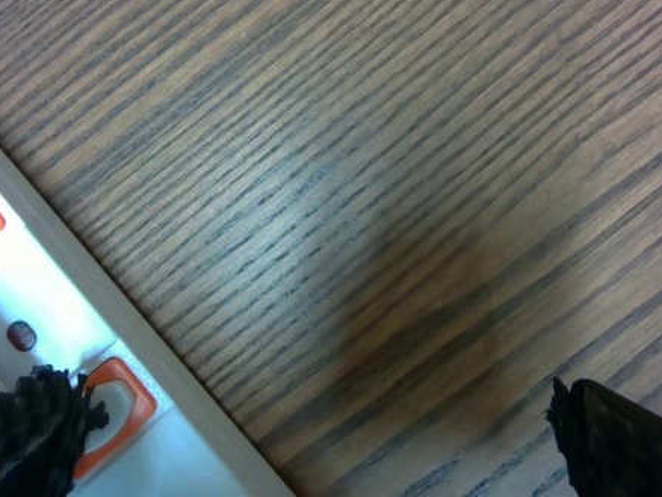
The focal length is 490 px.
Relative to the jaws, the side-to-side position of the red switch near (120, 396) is 0.046 m to the left.
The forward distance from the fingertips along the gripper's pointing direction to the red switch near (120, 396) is 0.010 m.
